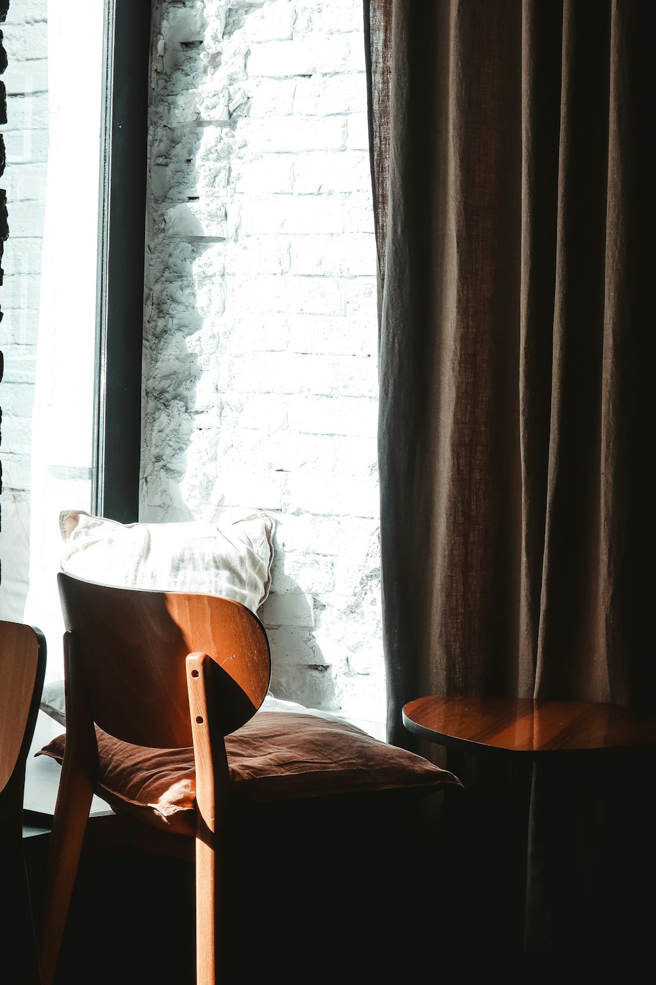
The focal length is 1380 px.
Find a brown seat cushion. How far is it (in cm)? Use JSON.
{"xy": [258, 767], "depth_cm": 187.2}
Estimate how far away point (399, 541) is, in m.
2.393
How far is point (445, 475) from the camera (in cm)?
234.2
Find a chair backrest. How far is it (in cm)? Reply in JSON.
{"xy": [157, 654], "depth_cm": 179.2}
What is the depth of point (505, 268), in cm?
233.5
